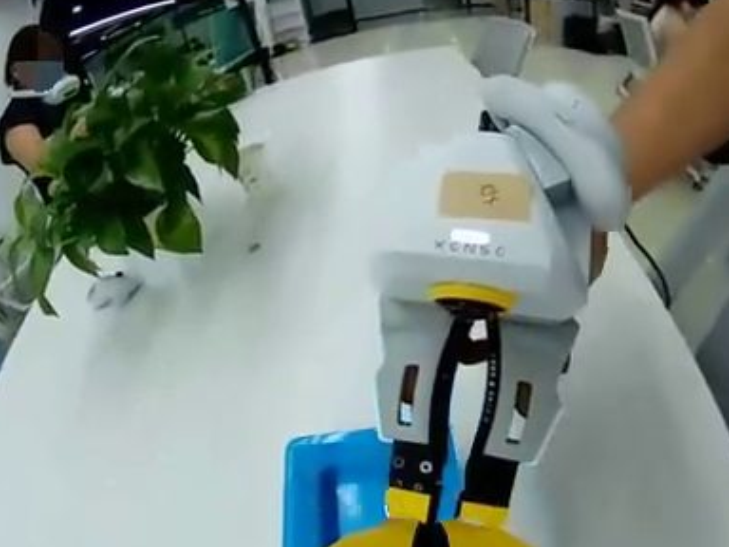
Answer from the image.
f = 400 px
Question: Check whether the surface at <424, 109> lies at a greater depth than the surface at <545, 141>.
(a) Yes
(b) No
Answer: a

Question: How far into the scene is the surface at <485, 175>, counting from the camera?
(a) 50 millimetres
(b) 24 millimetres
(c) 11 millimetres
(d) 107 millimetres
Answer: d

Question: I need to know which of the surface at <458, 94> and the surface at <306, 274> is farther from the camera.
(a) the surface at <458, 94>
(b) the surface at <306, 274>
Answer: a

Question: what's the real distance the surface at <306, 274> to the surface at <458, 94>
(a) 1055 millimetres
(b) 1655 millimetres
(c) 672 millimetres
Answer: c

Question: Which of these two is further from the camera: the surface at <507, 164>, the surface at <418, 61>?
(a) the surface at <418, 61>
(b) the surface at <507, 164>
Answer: a

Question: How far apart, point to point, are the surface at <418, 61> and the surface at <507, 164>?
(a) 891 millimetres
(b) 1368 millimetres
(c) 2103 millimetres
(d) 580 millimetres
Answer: b

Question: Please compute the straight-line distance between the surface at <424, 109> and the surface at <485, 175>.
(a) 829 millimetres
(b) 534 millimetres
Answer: a

